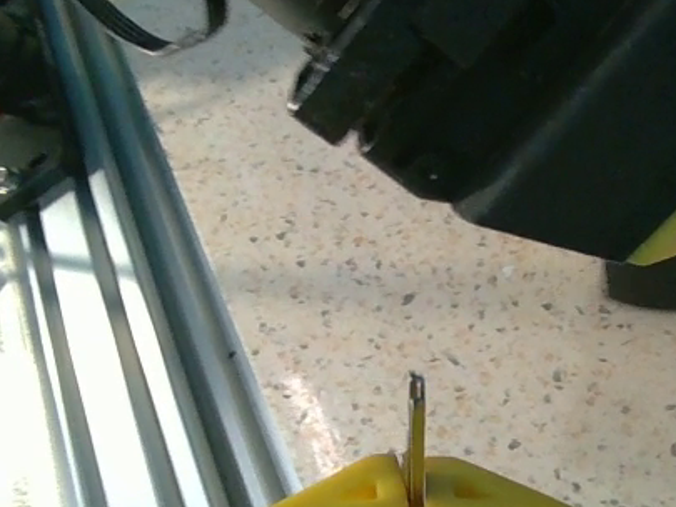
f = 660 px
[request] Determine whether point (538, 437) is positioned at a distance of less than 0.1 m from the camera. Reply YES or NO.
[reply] NO.
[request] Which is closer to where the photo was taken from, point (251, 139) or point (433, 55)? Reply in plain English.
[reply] Going with point (433, 55).
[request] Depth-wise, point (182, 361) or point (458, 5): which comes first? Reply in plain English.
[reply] The closer one is point (458, 5).
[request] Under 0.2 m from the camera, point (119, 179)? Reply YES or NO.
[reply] NO.
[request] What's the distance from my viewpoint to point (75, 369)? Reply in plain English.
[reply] The depth is 0.283 m.
